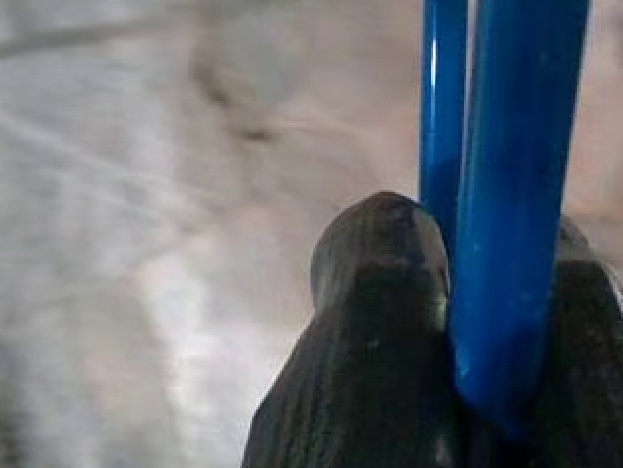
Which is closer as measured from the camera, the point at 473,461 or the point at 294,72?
the point at 473,461

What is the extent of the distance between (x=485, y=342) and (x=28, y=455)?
0.780 meters

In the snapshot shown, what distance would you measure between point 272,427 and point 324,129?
799 mm

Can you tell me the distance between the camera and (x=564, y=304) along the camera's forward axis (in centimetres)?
6.5

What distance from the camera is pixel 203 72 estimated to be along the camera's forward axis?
872 millimetres

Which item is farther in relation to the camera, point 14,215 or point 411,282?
point 14,215

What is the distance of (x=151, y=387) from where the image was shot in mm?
774

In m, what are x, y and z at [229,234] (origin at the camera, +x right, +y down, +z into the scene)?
(-0.082, 0.000, 0.820)

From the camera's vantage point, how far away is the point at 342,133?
848 millimetres

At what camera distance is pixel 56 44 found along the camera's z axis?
886mm

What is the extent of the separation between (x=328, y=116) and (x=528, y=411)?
80.4 cm

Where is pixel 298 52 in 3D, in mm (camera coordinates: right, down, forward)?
(-14, -200, 878)

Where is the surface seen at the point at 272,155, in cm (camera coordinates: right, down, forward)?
(-3.9, -8.2, 84.3)

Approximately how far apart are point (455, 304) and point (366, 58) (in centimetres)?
83.8

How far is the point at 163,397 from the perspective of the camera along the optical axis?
770 mm

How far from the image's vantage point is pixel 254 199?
32.69 inches

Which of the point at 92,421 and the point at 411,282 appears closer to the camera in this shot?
the point at 411,282

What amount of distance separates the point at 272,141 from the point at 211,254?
135mm

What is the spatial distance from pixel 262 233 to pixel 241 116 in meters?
0.132

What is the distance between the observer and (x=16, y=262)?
2.708 feet

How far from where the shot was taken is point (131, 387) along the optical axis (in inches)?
30.54
